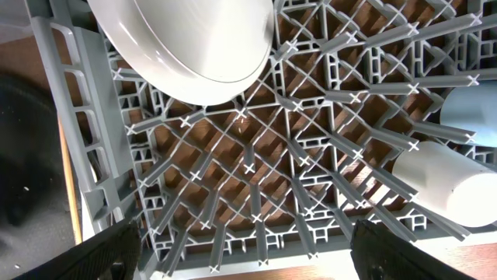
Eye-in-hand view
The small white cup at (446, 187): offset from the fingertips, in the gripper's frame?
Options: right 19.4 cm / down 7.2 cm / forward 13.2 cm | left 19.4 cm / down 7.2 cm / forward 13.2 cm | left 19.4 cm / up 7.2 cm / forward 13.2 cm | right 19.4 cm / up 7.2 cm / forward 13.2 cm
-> right 19.4 cm / down 7.2 cm / forward 13.2 cm
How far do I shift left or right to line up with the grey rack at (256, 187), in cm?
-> Right 1.2 cm
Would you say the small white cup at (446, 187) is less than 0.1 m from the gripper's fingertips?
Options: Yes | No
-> No
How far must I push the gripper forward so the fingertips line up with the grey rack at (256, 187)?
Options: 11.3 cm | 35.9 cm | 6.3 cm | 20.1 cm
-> 20.1 cm
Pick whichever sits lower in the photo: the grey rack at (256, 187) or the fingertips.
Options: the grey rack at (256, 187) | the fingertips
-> the fingertips
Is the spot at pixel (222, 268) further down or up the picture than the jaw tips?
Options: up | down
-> down
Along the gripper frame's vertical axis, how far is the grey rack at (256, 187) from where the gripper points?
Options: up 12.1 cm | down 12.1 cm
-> down 12.1 cm
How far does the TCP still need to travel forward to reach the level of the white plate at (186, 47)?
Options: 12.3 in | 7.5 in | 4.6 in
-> 4.6 in
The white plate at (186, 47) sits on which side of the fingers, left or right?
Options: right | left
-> left
